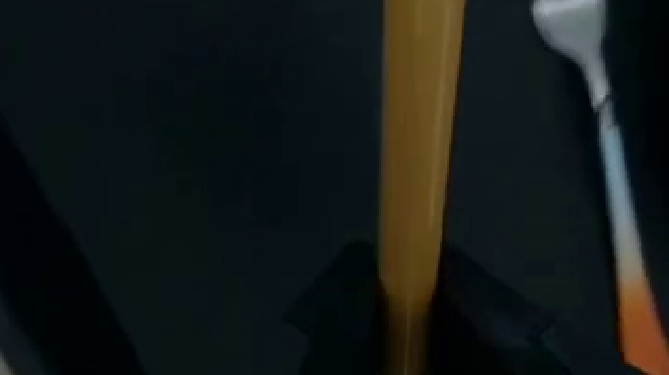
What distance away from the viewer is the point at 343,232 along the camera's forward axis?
18.2cm

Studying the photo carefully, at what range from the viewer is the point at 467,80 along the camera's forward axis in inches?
7.14

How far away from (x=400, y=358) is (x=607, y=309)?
0.465ft

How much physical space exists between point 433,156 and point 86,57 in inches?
4.60

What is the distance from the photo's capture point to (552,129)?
0.623 ft

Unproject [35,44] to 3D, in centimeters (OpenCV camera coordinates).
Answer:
(-7.7, -3.7, 15.8)

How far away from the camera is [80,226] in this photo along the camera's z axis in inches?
6.66

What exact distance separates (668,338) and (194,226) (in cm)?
16.6

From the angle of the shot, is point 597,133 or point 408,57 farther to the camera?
point 597,133

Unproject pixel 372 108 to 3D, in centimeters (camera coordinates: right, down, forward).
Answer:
(1.1, -2.3, 17.6)

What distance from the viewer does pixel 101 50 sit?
0.161 m

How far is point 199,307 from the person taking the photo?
0.590 ft

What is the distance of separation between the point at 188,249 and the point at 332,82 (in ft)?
0.205

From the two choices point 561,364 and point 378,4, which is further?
point 378,4

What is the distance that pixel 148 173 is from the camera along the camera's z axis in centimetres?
16.9

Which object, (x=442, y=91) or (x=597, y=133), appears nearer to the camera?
(x=442, y=91)

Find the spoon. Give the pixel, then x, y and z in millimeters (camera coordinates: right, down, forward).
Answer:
(419, 107), at (11, -10, 75)

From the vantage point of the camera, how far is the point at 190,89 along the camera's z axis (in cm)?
16.7
